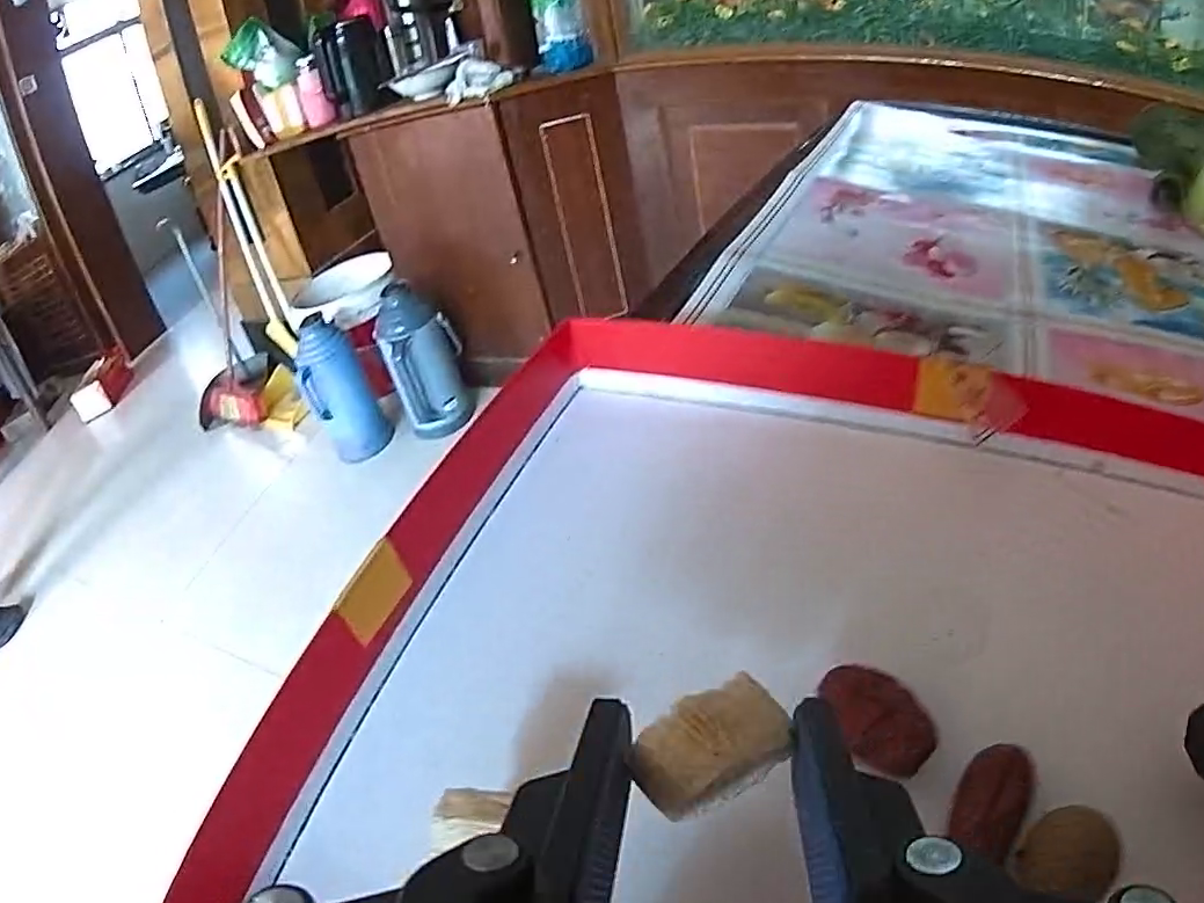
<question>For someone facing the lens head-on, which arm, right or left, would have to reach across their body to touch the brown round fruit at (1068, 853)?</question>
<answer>Right</answer>
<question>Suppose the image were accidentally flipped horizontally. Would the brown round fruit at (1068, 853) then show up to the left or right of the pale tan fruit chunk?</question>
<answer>Left</answer>
